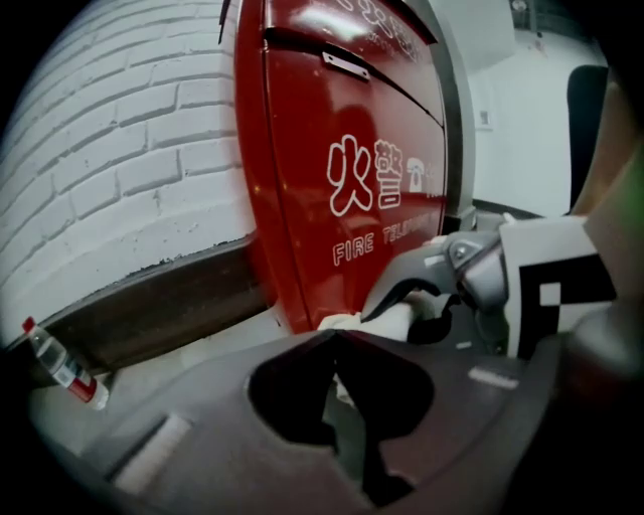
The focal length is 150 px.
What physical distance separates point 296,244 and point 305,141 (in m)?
0.063

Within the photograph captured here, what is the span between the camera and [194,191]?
0.203 metres

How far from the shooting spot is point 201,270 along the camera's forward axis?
8.57 inches

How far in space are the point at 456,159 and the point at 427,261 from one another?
46.6 centimetres

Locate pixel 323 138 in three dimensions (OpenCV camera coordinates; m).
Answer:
(-0.003, -0.073, 0.081)

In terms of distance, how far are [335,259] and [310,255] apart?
2.2cm

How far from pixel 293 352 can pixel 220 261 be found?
0.801 feet

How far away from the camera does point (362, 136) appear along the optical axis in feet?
0.313

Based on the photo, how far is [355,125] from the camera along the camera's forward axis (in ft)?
0.292

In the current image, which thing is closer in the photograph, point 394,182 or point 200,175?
point 394,182

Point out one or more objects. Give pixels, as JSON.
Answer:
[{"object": "brick wall", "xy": [132, 152]}]

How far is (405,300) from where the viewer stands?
0.451 ft

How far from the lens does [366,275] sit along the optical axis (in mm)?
144

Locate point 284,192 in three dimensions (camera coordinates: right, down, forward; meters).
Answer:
(-0.024, -0.036, 0.080)

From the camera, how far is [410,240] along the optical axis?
0.581 feet

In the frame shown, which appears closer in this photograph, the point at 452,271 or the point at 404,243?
the point at 452,271

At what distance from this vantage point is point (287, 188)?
0.080 metres

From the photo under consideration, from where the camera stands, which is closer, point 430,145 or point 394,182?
point 394,182
